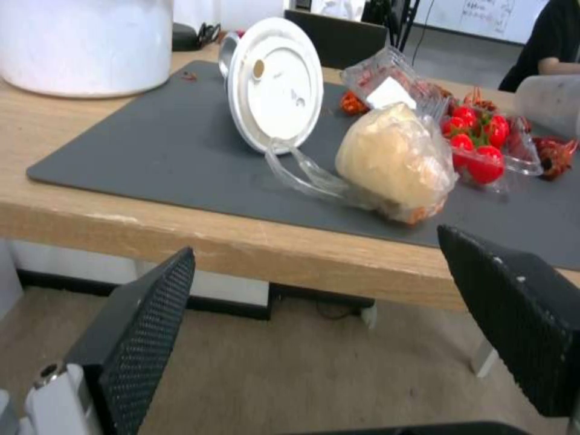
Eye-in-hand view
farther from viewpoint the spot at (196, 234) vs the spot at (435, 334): the spot at (435, 334)
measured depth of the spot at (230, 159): 0.267 m
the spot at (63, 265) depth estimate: 1.072 m
